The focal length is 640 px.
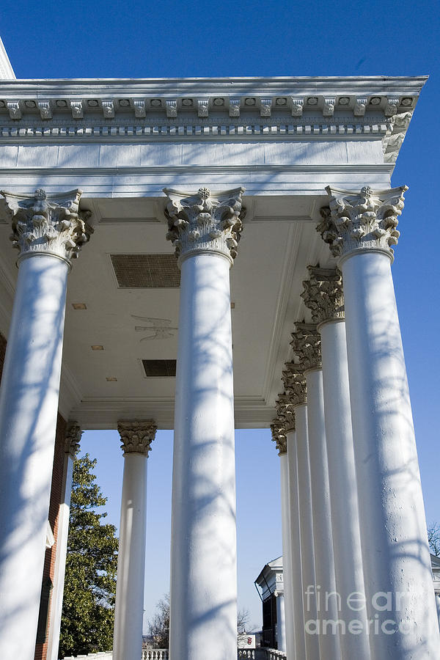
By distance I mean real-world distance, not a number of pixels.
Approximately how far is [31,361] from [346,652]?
8891 millimetres

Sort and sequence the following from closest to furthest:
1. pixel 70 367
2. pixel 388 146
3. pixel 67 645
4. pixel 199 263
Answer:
1. pixel 199 263
2. pixel 388 146
3. pixel 70 367
4. pixel 67 645

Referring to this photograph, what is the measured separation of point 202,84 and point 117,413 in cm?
1710

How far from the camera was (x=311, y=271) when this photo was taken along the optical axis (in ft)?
56.5

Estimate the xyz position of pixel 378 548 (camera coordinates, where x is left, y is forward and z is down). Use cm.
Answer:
(-272, 1098, 376)

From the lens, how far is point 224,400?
12.3 m

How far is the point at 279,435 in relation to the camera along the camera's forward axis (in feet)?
88.1

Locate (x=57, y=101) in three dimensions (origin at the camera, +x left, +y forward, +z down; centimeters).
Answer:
(379, 1488, -533)

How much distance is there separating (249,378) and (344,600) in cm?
1294

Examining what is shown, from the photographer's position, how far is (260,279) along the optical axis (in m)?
19.3

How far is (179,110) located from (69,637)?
38905mm

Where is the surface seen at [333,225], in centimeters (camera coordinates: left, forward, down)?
(-256, 1440, -236)

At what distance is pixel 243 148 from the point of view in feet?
49.4

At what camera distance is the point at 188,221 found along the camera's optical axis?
46.1ft

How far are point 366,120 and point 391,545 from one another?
9633mm

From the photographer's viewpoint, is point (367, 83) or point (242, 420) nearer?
point (367, 83)

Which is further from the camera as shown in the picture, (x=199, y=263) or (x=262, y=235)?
(x=262, y=235)

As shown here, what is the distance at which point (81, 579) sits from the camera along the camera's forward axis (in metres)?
45.0

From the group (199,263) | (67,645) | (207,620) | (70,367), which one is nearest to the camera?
(207,620)

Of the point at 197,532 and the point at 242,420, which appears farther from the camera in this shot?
the point at 242,420

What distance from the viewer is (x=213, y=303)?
516 inches

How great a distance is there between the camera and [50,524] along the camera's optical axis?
25172 mm

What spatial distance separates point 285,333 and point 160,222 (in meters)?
8.13
